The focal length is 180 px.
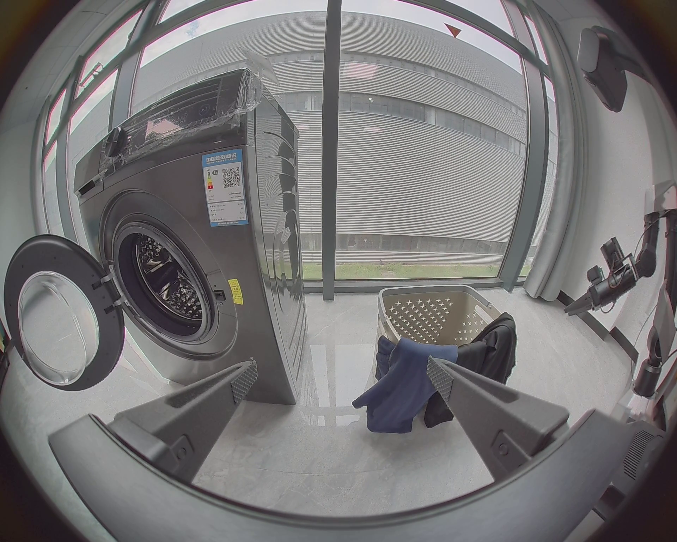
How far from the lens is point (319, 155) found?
0.843 meters

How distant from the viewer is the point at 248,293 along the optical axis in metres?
0.311

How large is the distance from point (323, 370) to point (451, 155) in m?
1.325

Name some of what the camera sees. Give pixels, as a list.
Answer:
- steel drum (165, 283)
- round door (59, 314)

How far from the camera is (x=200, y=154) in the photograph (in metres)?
0.202

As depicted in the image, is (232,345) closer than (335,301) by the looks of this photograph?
Yes

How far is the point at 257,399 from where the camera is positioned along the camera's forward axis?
511mm

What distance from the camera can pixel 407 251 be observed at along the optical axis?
1.168 m

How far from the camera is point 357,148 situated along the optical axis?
86.6 centimetres

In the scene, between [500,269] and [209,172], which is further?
[500,269]

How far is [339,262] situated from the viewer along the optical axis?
118.6 centimetres

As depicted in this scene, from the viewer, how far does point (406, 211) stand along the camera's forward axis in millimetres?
1042

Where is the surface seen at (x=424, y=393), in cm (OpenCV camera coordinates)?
(20.7, 29.6, 36.1)

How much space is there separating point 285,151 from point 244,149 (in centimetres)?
22.4

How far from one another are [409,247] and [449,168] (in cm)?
56.1

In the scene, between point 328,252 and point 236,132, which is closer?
point 236,132

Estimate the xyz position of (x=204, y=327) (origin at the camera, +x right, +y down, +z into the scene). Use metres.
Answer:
(-0.311, 0.135, 0.358)

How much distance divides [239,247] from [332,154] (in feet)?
2.313
